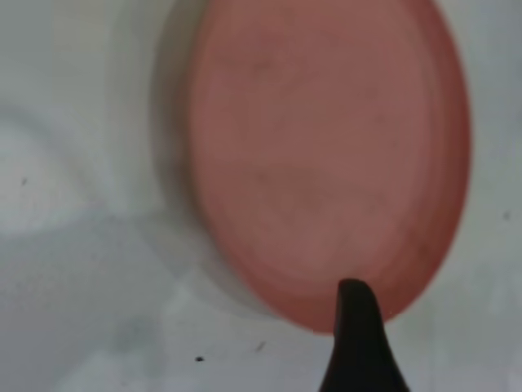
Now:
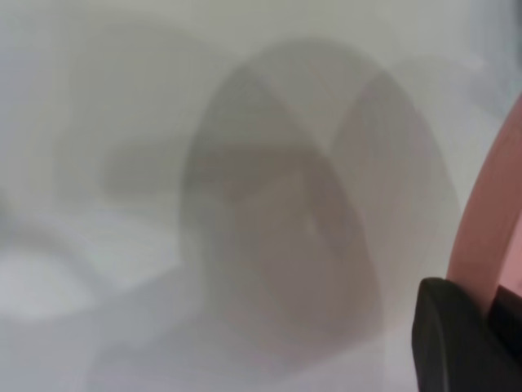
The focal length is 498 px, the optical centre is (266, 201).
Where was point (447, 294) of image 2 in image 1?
on the gripper
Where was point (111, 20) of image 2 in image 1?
out of view
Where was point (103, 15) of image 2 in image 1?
out of view
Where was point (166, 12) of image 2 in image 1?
out of view
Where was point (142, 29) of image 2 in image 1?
out of view
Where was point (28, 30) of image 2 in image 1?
out of view
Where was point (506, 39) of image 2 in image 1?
out of view
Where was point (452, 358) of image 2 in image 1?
on the gripper
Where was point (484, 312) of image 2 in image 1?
on the gripper
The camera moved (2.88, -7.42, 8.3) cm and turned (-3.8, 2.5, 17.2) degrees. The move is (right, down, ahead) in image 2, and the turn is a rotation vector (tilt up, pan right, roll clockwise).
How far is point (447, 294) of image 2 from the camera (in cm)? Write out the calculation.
In image 1: it moves with the camera, so can't triangulate
Depth by eye ≈ 11.6 cm
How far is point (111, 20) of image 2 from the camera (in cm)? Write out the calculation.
In image 1: out of view, so can't triangulate
Depth by eye ≈ 16.1 cm
